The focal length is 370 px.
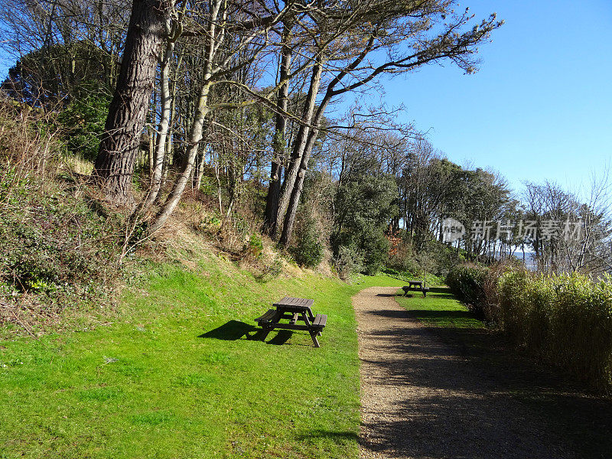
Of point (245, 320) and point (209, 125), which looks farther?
point (209, 125)

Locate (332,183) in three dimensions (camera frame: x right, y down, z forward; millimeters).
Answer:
(1753, -3074, 24719)

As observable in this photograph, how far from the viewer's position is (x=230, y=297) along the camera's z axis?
900 centimetres

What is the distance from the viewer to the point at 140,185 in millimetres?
10031

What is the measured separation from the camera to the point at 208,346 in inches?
242

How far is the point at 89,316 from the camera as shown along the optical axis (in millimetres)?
5625

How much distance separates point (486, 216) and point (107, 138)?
41.7 m

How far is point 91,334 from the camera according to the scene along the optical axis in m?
5.24

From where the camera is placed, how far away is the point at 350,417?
4457 mm

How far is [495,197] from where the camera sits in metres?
41.0

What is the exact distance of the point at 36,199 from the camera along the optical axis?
5.99 metres

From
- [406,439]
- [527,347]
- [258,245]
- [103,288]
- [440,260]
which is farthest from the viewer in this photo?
[440,260]

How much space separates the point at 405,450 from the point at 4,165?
694 cm

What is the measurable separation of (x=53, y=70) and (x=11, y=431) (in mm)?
18958

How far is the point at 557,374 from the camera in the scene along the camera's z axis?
635 centimetres

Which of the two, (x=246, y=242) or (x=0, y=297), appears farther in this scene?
(x=246, y=242)

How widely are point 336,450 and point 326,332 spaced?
4.97m

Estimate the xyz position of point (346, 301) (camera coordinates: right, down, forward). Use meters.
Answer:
(1.56, 2.73, 14.20)

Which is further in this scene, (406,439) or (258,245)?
(258,245)

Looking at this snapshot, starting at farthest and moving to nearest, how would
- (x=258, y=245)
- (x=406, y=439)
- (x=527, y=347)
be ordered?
(x=258, y=245)
(x=527, y=347)
(x=406, y=439)

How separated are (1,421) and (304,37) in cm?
947

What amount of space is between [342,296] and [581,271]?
8037 mm

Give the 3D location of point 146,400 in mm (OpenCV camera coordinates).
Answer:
(-1738, 1863, 4055)
